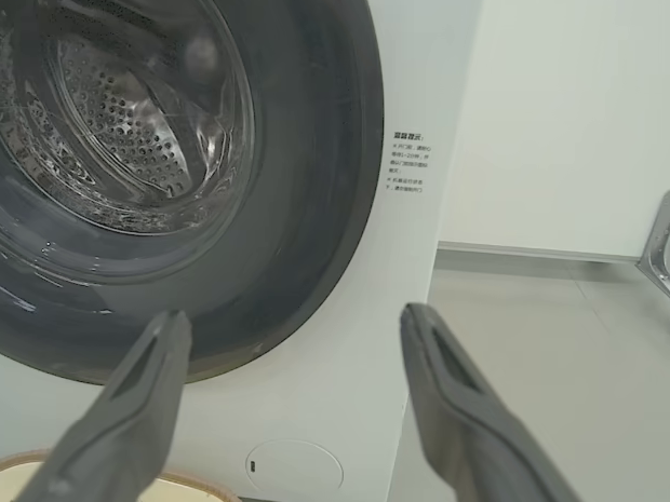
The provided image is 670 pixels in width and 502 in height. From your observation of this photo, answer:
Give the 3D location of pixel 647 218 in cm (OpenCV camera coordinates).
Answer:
(63.7, -6.6, 114.3)

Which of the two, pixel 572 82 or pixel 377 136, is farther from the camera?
pixel 572 82

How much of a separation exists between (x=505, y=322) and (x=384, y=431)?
1.892 ft

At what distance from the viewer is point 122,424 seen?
0.081 meters

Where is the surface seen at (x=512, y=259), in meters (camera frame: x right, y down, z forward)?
(0.410, 0.021, 1.287)

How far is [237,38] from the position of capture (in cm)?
36.5

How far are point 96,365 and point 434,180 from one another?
0.340 m

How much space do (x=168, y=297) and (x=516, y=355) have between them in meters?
0.689

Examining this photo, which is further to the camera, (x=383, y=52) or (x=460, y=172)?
(x=460, y=172)

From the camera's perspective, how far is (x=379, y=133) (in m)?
0.359

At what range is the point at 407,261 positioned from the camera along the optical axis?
1.480 ft

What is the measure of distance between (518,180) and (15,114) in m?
0.915

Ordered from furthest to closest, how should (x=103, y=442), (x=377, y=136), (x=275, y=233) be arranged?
(x=275, y=233) > (x=377, y=136) > (x=103, y=442)

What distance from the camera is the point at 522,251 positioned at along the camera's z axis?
1.179 metres

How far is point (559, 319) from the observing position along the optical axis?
107.6 centimetres

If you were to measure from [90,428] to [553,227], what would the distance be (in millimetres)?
1180

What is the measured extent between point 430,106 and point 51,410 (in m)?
0.499

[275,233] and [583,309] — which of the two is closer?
[275,233]

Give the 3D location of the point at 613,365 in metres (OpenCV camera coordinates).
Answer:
(0.474, 0.197, 0.953)

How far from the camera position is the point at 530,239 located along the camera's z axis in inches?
45.79

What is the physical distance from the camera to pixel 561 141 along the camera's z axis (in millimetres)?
1066

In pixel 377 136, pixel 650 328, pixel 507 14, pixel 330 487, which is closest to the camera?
pixel 377 136

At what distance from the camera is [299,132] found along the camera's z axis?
0.379 m
